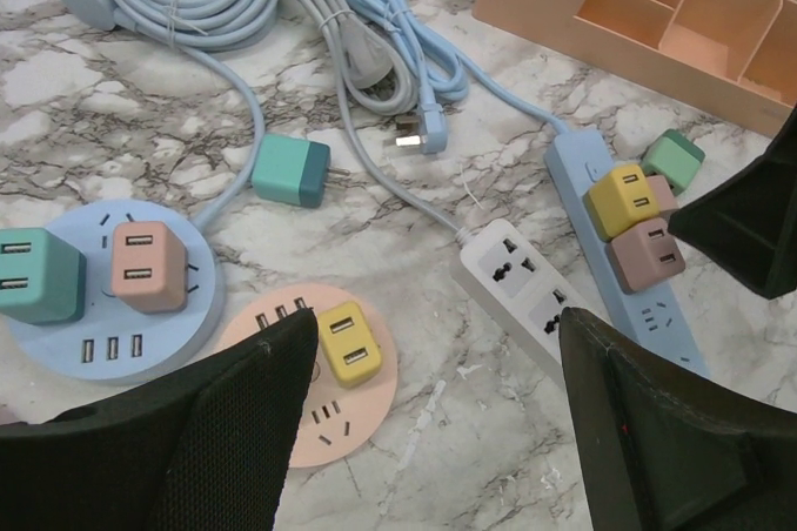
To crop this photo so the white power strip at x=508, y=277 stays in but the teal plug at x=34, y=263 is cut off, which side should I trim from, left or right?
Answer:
left
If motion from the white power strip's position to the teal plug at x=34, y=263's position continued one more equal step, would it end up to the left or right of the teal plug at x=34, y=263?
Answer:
left
